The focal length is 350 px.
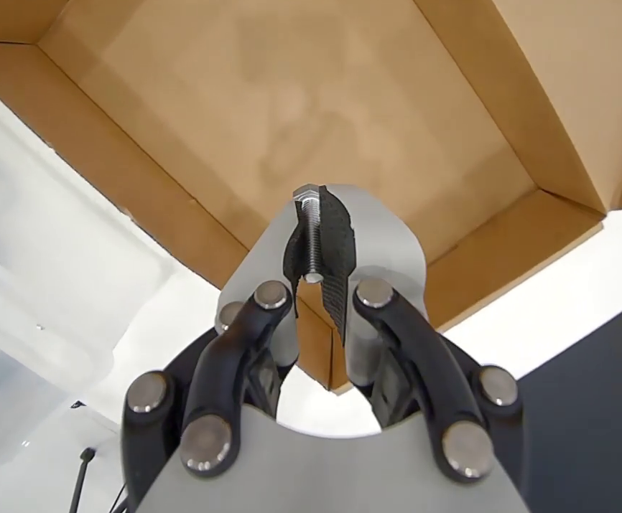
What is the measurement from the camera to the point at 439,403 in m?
0.065

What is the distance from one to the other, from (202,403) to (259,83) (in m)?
0.208

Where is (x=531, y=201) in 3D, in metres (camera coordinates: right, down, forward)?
(0.158, -0.038, 0.232)

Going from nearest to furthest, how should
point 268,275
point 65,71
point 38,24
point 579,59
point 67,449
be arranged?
1. point 268,275
2. point 579,59
3. point 38,24
4. point 65,71
5. point 67,449

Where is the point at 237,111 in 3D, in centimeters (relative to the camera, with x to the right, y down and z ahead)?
(-5.3, -9.9, 23.0)

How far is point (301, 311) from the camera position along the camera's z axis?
0.286 metres

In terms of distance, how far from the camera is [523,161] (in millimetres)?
224

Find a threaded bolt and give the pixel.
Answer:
(310,245)

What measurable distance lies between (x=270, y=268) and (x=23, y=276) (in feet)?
1.057

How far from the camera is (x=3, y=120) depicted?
0.812ft

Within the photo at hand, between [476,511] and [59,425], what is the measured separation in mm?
1994

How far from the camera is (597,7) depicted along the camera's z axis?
0.504 ft

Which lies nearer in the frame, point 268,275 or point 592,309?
point 268,275

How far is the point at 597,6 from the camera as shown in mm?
153

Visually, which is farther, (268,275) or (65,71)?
(65,71)

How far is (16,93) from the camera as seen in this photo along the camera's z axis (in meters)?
0.186

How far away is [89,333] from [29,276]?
2.85 inches

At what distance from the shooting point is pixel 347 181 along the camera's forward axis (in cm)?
24.8
